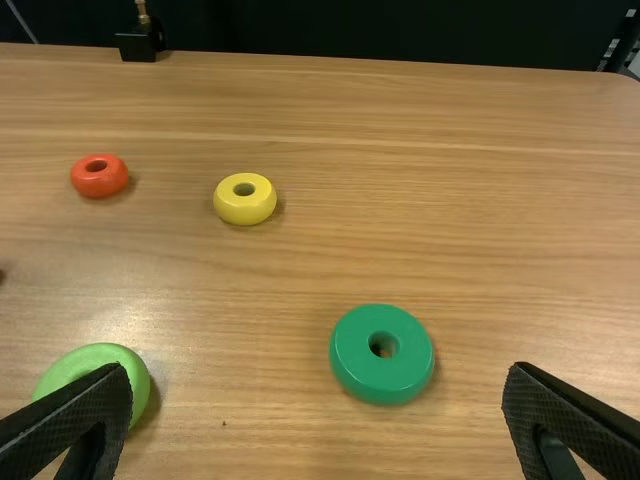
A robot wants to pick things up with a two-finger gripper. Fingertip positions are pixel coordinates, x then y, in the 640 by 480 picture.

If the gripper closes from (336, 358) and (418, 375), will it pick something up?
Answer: No

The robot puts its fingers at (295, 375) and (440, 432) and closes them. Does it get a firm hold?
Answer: No

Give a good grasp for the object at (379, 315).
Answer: [[314, 336], [448, 386]]

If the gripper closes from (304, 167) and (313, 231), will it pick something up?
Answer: No

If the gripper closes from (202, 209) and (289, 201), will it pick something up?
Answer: Yes

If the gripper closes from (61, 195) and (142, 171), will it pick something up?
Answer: Yes

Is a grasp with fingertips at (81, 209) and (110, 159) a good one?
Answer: Yes

